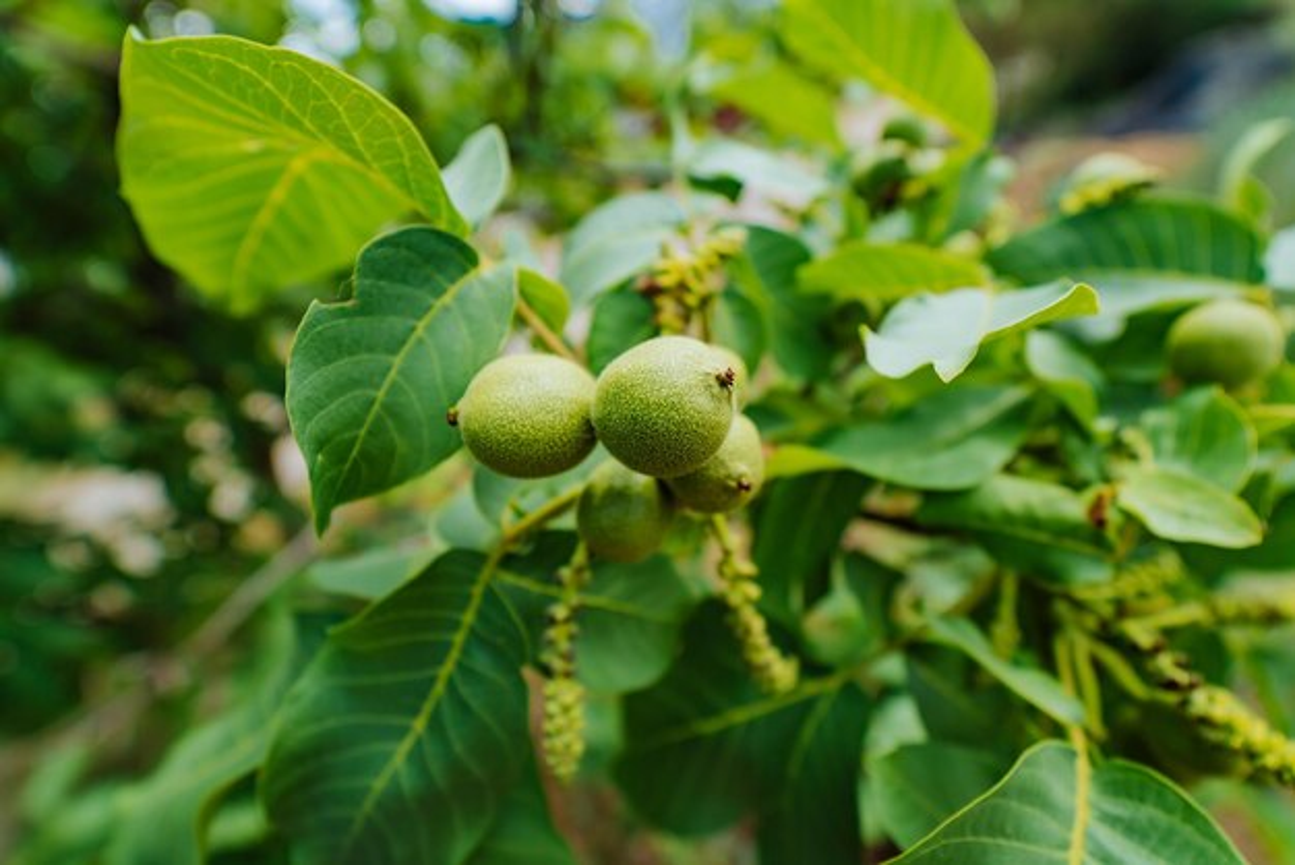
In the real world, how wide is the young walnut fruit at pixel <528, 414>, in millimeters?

32 millimeters

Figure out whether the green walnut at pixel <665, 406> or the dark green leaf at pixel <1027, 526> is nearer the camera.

the green walnut

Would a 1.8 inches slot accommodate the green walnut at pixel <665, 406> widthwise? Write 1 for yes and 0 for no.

1

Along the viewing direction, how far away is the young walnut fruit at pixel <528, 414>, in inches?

9.6 inches

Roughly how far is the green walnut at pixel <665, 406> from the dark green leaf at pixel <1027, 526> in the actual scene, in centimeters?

13.3 centimeters

